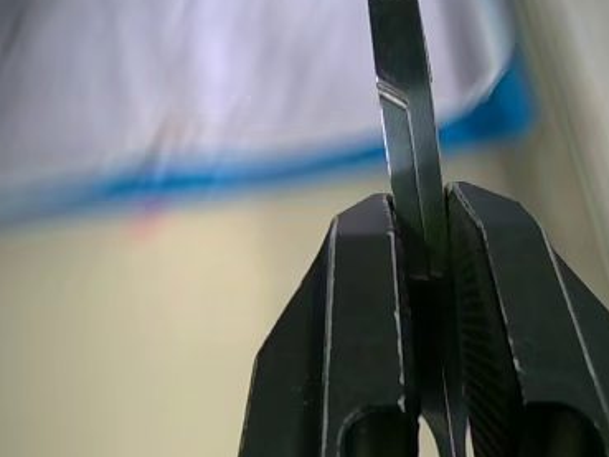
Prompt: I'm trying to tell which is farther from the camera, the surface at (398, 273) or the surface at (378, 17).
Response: surface at (378, 17)

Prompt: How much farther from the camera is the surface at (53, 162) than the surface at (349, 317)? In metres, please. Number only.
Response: 0.099

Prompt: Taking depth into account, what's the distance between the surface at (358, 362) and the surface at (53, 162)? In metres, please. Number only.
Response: 0.127

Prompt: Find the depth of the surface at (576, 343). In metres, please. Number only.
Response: 0.062

